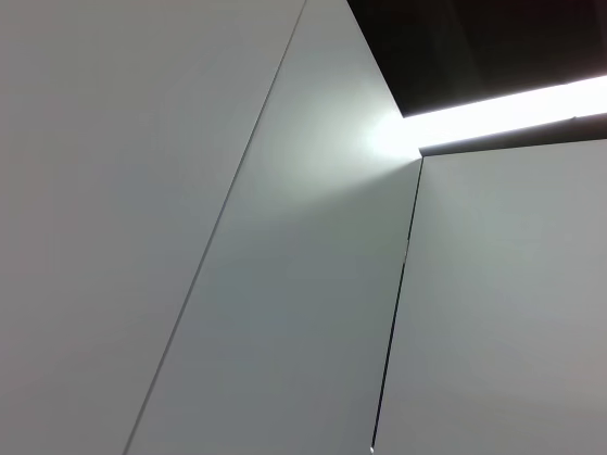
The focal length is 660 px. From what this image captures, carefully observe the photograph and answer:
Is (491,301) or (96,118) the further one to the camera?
(491,301)

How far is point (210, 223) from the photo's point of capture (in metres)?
0.594

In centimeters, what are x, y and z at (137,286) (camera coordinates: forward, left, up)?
(50.5, 12.7, -4.5)

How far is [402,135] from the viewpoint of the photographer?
3.642ft

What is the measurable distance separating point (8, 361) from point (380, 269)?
627 mm

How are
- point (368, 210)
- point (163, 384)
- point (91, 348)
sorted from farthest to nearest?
1. point (368, 210)
2. point (163, 384)
3. point (91, 348)

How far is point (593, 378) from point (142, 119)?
603 mm

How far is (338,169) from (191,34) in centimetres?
31.7

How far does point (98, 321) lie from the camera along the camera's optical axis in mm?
468

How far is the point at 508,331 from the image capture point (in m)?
0.891

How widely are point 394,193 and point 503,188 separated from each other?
0.172 meters

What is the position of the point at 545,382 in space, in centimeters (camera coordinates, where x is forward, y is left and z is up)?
(82.3, -29.3, -18.8)

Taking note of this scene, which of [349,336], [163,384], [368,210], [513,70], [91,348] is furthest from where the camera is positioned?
[513,70]

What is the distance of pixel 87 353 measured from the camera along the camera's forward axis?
18.00 inches

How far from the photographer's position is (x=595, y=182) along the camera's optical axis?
98.2cm

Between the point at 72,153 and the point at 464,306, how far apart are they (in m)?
0.646

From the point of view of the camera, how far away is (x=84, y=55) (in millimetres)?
480

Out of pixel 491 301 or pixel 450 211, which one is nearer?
pixel 491 301

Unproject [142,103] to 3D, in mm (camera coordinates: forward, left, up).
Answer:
(529, 130, 100)

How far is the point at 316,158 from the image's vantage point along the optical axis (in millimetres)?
801

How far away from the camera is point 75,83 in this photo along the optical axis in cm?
47.0

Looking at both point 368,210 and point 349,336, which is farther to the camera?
point 368,210

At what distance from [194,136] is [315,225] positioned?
0.238 meters
